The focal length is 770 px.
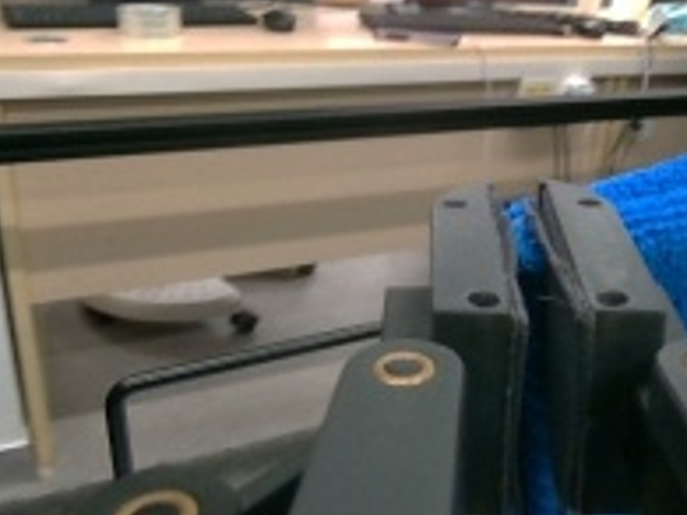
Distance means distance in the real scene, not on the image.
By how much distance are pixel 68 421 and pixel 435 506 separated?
1.63m

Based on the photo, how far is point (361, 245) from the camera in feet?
5.01

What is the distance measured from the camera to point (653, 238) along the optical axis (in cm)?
10.7

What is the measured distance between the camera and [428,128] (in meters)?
1.07

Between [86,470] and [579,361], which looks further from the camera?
[86,470]

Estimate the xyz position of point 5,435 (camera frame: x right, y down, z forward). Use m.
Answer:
(-0.558, 0.295, 1.379)

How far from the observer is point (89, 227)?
1317 millimetres

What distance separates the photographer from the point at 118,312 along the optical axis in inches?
71.10

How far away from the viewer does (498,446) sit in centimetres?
8.1

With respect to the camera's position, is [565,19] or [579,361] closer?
[579,361]

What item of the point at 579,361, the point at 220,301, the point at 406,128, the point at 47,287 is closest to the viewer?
the point at 579,361

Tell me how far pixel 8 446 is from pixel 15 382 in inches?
4.67

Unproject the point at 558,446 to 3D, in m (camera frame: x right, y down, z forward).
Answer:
(0.024, 0.021, 0.085)

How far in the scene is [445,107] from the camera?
107.3cm

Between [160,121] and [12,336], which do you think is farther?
[12,336]

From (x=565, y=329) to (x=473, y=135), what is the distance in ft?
4.81

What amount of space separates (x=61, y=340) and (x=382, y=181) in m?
0.85

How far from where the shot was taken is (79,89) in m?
1.16

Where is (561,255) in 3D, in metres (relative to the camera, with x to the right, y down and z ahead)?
(0.026, 0.000, 0.088)

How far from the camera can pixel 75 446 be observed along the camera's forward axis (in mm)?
1499

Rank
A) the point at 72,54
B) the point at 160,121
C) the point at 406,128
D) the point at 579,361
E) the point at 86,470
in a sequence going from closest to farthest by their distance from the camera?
the point at 579,361 < the point at 160,121 < the point at 406,128 < the point at 72,54 < the point at 86,470

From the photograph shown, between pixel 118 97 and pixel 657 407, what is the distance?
1.21 metres
